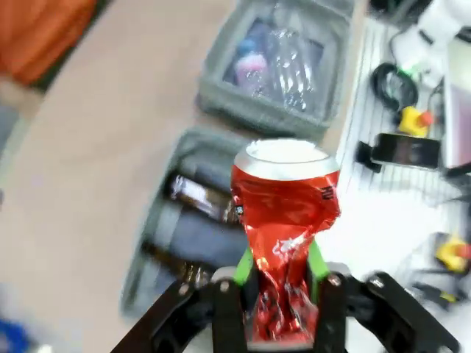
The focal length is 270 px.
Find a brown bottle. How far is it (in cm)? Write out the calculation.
Position in the image: (215, 204)
Opposite edges: (199, 210), (208, 188)
Size in the image = sqrt((208 - 199)**2 + (210 - 188)**2) = 24 px
True size ~ 3.5 cm
Depth = focal length * true size / size in the image = 270 * 3.5 / 24 = 39.4 cm
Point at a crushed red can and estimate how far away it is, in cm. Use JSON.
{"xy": [285, 179], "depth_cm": 11.6}
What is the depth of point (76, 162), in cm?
42.7
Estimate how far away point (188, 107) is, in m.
0.458
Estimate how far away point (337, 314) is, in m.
0.081
